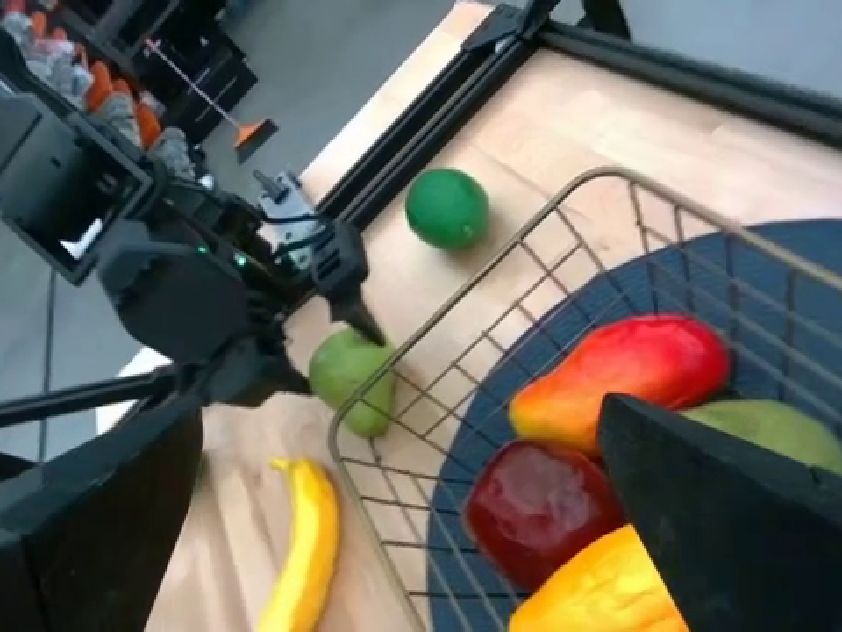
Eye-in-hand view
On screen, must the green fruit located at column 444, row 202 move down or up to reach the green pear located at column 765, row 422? down
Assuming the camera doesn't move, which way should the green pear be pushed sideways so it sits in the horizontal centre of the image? left
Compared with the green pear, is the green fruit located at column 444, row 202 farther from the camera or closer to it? farther
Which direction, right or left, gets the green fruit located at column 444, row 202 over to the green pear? right
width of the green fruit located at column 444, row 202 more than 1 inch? Yes.
